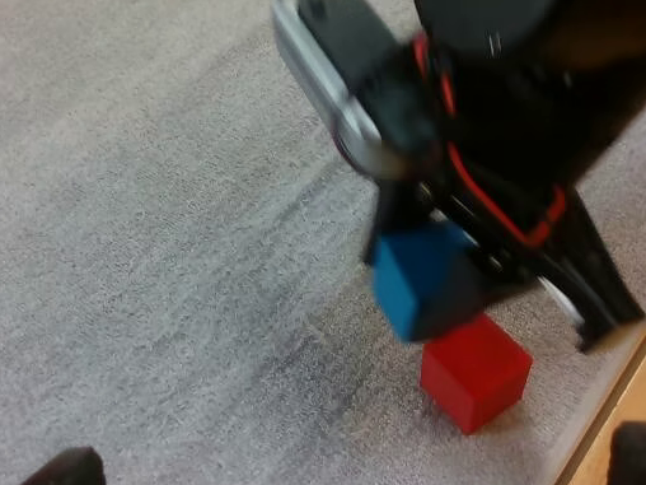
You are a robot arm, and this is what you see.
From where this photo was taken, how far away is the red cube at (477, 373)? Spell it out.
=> fifteen inches
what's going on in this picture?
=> a dark robot gripper with red trim is at a blue cube, with a red cube close by on a grey, textured surface.
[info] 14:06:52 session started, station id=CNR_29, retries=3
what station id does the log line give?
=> CNR_29
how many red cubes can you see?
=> just one
